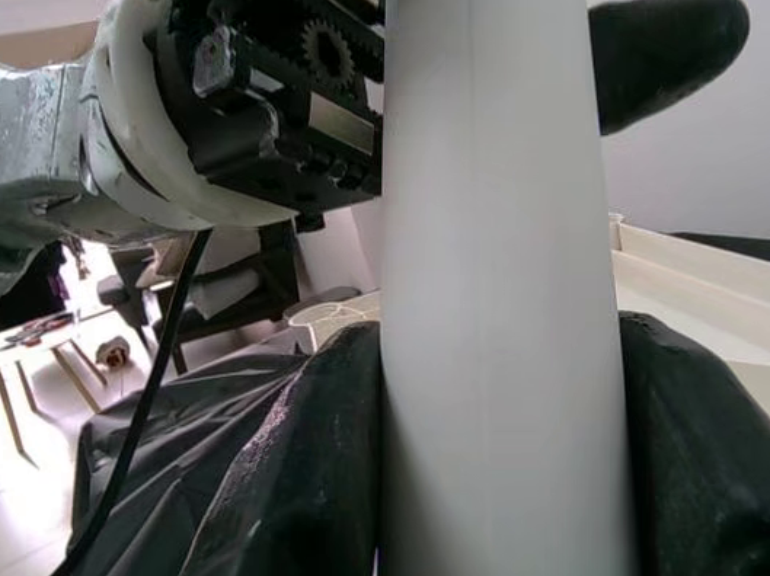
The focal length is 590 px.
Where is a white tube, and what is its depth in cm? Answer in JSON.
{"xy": [508, 537], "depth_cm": 6.6}
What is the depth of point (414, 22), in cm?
9.2
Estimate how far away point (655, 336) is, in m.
0.079
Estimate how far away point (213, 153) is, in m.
0.116
